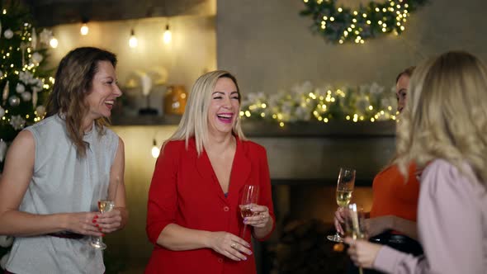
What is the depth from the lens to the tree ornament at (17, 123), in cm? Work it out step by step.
Edges: (9, 122), (25, 122)
Actual size across the line of sight ≈ 9.5 cm
Size in the image = 25 - 9 = 16 px
Focal length ≈ 540 px
Depth = focal length · actual size / size in the image = 540 · 9.5 / 16 = 320.6 cm
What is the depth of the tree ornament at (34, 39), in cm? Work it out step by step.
Edges: (35, 28), (33, 49)
Actual size across the line of sight ≈ 13.3 cm
Size in the image = √((35 - 33)² + (49 - 28)²) = 21 px
Depth = focal length · actual size / size in the image = 540 · 13.3 / 21 = 342.0 cm
